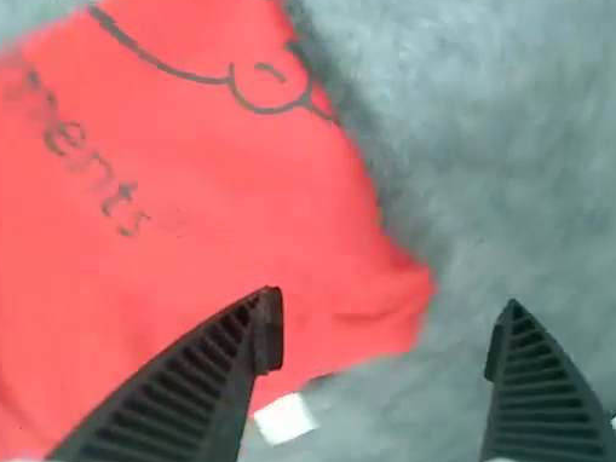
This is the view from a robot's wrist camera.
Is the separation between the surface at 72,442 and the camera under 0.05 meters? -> No.
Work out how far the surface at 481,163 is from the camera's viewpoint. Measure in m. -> I'd say 0.203 meters.
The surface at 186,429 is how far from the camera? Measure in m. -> The camera is 0.087 meters from the surface at 186,429.
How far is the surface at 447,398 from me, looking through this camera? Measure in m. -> 0.216 meters.
